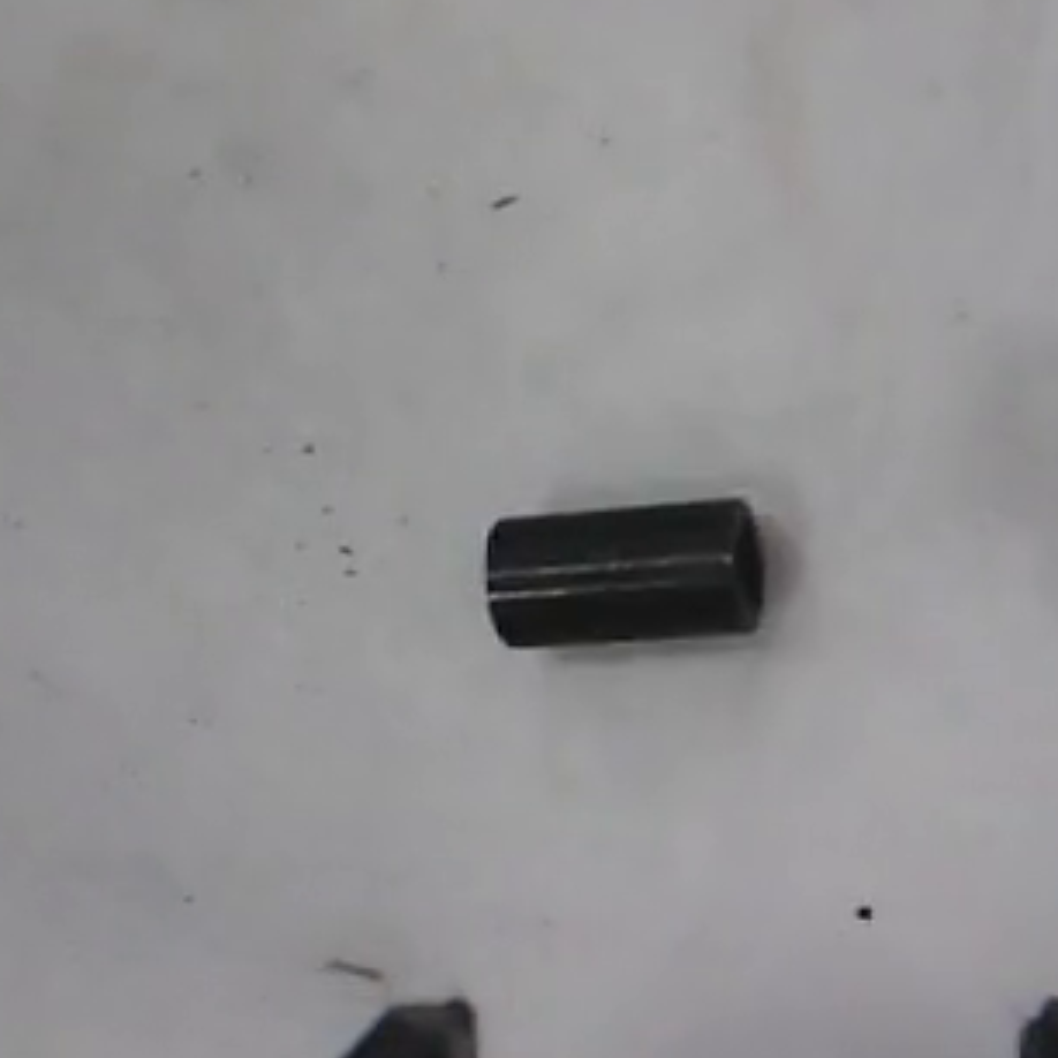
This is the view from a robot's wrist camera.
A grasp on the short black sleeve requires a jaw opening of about 18 millimeters.
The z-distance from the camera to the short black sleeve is 224 millimeters.
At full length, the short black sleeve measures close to 38 millimeters.
